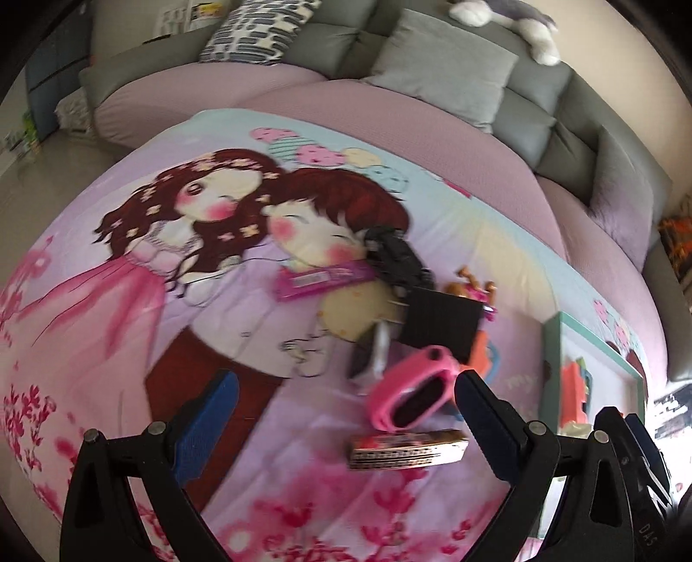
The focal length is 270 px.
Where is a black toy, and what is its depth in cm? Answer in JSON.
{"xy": [395, 257], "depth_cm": 20.9}
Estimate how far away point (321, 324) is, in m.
0.193
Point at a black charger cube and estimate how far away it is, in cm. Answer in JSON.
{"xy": [441, 324], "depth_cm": 15.6}
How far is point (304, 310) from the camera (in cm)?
19.6
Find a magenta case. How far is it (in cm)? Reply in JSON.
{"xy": [320, 279], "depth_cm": 20.2}
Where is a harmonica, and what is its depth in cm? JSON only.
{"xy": [409, 449], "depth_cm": 14.0}
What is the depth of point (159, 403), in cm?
13.2
